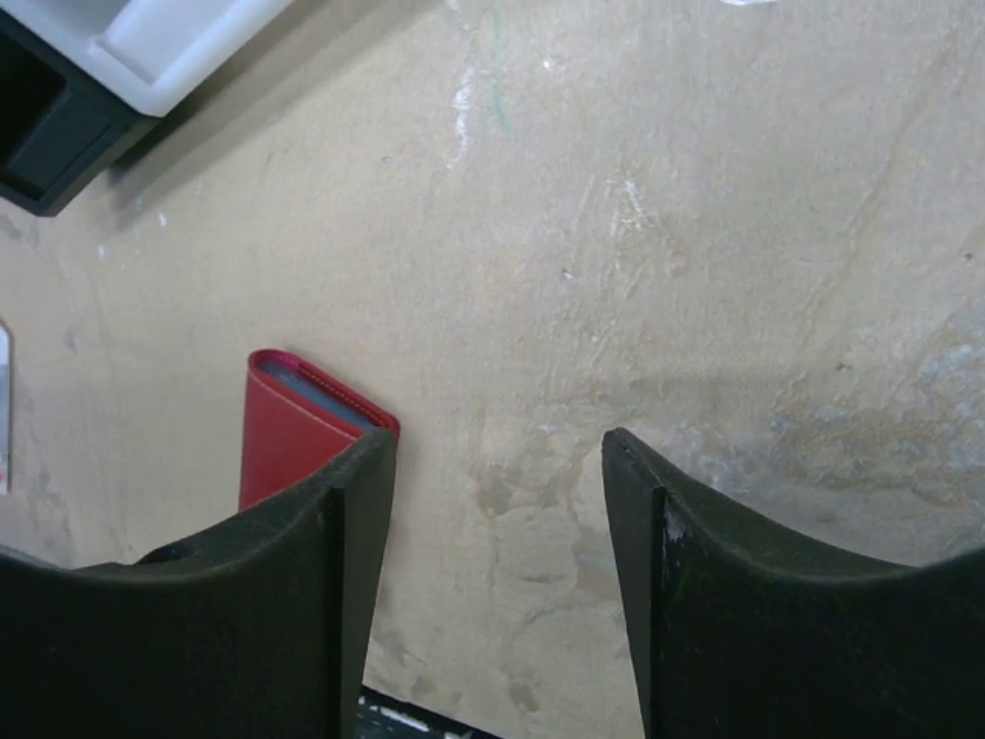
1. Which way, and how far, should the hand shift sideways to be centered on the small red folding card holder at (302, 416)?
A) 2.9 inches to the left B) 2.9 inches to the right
A
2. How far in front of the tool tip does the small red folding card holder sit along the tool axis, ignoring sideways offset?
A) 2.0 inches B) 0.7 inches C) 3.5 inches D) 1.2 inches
A
